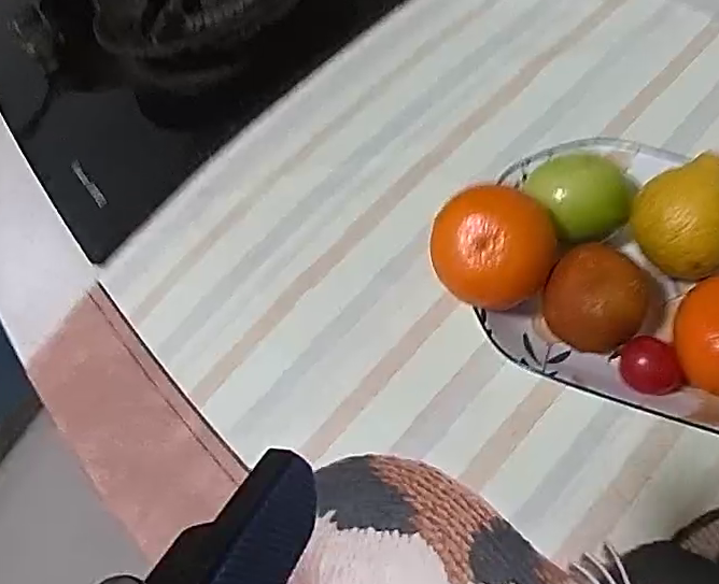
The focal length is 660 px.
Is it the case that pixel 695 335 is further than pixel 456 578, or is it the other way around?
pixel 456 578

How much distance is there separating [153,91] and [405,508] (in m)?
0.420

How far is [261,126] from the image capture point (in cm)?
49.9

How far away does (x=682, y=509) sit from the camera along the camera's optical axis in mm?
290

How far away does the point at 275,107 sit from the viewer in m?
0.505

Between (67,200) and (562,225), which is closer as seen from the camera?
(562,225)

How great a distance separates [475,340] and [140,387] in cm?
22.1

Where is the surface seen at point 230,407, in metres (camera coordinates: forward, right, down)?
(0.393, -0.080, 0.068)

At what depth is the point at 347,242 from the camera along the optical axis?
0.424 m

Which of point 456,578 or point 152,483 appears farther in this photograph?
point 152,483

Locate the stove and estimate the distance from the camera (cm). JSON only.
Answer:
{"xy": [178, 23], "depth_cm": 56.2}

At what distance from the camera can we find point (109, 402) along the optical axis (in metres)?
0.420

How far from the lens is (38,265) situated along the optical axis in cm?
50.3

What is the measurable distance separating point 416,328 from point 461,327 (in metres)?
0.027

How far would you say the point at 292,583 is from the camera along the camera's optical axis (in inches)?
13.10

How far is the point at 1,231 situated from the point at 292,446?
1.200 ft

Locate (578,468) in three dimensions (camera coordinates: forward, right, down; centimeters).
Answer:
(31.7, 10.8, 9.2)

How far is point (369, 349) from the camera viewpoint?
38.4cm
